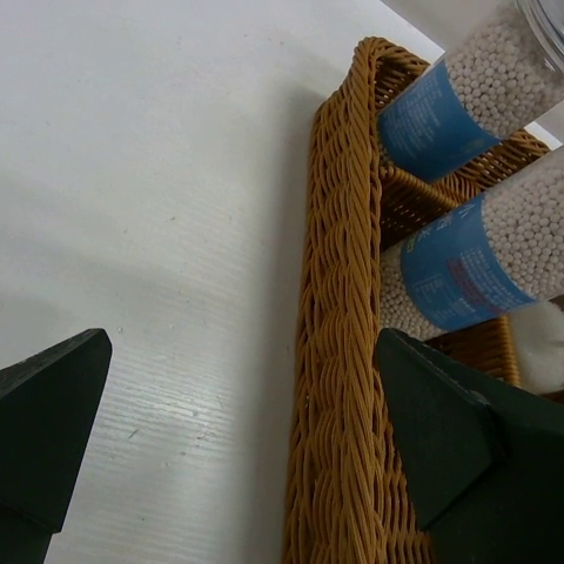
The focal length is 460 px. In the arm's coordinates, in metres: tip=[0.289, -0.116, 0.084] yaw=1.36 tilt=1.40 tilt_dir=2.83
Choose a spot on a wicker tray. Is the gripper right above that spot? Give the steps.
Wicker tray: pixel (349, 516)
Where the gripper would land: (162, 392)
Error right in the image ≈ 0.055 m
Error up in the image ≈ -0.051 m
Image right, in the arm's axes = (cos(yaw), sin(yaw)) = (cos(1.36), sin(1.36)) = (0.209, 0.978)
Image up, in the arm's axes = (-sin(yaw), cos(yaw)) = (-0.978, 0.209)
Move = error right * image right + error up * image up = 0.055 * (0.209, 0.978) + (-0.051) * (-0.978, 0.209) = (0.061, 0.043) m
New position = tip + move = (0.289, -0.116) + (0.061, 0.043) = (0.350, -0.073) m
Length of the move = sqrt(0.061^2 + 0.043^2) = 0.075 m
Lined up (within 0.02 m)? 0.075 >= 0.02, so no
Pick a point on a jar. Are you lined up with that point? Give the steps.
Jar: pixel (537, 49)
Where the gripper would land: (162, 392)
Error right in the image ≈ 0.111 m
Error up in the image ≈ 0.138 m
Image right, in the arm's axes = (cos(yaw), sin(yaw)) = (cos(1.36), sin(1.36)) = (0.209, 0.978)
Image up, in the arm's axes = (-sin(yaw), cos(yaw)) = (-0.978, 0.209)
Move = error right * image right + error up * image up = 0.111 * (0.209, 0.978) + 0.138 * (-0.978, 0.209) = (-0.112, 0.137) m
New position = tip + move = (0.289, -0.116) + (-0.112, 0.137) = (0.177, 0.021) m
Length of the move = sqrt((-0.112)^2 + 0.137^2) = 0.177 m
Lined up (within 0.02 m)? 0.177 >= 0.02, so no
